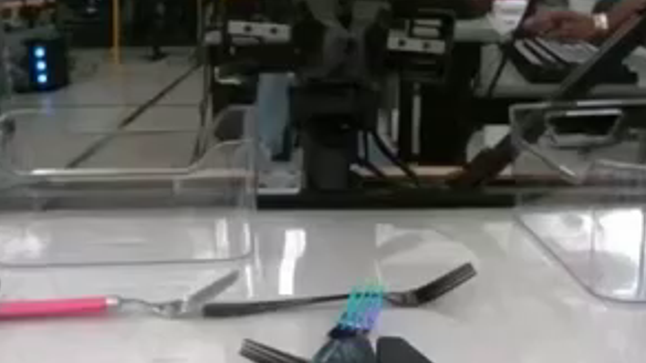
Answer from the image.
Q1. Estimate the camera's range to point (151, 244). I need it in inches. Leave out the unit.
A1. 24.8

Q2. What is the distance between the camera and point (23, 310) (inches)? Leave out the unit.
A2. 19.7

Q3. What is the true 3D distance from point (483, 71) to point (549, 302) (inches)? Leave out the unit.
A3. 27.9

Q4. Taking depth into account, what's the distance between point (363, 291) and point (521, 222) (inches)? Leave out the unit.
A4. 8.4

Q5. Range to point (521, 222) (inches)? Leave out the unit.
A5. 26.5

